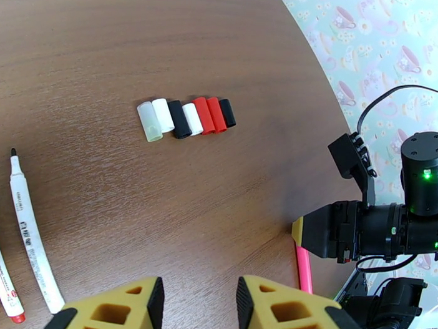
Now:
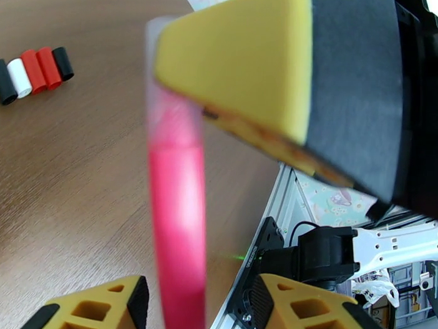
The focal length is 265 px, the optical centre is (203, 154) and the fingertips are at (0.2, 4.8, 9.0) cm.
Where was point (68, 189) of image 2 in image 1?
[221, 215]
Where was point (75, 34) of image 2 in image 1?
[234, 87]
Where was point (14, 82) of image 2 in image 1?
[189, 122]
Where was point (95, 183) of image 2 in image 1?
[241, 214]
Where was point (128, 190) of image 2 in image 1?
[263, 225]
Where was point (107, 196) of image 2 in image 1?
[248, 227]
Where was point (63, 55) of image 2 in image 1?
[228, 106]
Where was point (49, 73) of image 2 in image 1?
[217, 120]
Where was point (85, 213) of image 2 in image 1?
[230, 236]
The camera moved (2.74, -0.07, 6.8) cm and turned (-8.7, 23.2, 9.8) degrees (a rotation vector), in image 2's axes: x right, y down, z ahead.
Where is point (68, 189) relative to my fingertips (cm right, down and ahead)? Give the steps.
In image 1: (221, 215)
Lens distortion: too large to triangulate
Estimated depth ≈ 19.2 cm
Right of the camera ≈ -11.0 cm
Down from the camera ≈ 2.9 cm
From the fingertips = (right, down, depth) - fingertips = (-11.0, 2.9, 19.2) - (0.2, 4.8, 9.0) = (-11.2, -1.9, 10.2) cm
Between the fingers? no
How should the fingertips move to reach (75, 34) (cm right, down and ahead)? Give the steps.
In image 1: (234, 87)
Lens distortion: too large to triangulate
Estimated depth ≈ 23.5 cm
Right of the camera ≈ -13.8 cm
Down from the camera ≈ -12.8 cm
From the fingertips = (right, down, depth) - fingertips = (-13.8, -12.8, 23.5) - (0.2, 4.8, 9.0) = (-14.0, -17.6, 14.5) cm
Between the fingers? no
